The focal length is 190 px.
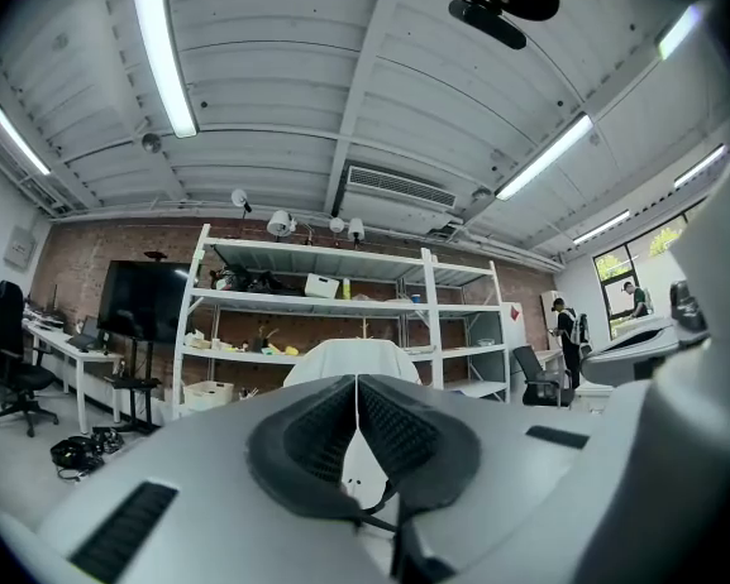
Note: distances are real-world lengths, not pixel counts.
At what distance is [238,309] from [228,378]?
2.271 ft

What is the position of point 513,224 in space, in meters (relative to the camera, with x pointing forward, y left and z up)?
(2.681, -2.511, 1.113)

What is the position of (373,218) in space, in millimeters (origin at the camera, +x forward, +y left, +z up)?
(2137, -109, 866)

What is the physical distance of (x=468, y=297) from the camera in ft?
8.618

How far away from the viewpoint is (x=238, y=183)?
178.4 centimetres

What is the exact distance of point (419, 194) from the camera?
1.814m

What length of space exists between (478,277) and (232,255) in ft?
8.771

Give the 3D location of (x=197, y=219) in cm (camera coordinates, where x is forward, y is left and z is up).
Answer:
(173.4, 200.3, 86.5)

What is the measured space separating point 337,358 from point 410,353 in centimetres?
92.0

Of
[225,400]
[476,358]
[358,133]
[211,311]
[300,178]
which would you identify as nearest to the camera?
[225,400]

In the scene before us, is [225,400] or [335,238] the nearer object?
[225,400]

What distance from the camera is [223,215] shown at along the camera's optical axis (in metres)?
1.814

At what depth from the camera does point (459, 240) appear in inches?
98.78

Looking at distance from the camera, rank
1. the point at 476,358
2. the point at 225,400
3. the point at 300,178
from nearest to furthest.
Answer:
the point at 225,400 → the point at 300,178 → the point at 476,358

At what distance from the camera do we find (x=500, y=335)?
1.929 m

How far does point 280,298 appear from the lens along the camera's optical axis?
125.6 centimetres

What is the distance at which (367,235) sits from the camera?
238.4cm

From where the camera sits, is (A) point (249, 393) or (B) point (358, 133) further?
(B) point (358, 133)

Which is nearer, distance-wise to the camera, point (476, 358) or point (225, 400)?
point (225, 400)

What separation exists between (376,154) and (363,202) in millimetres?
507

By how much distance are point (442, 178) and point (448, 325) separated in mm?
1797

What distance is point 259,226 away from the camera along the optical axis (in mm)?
1966

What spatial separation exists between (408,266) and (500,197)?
1.227m
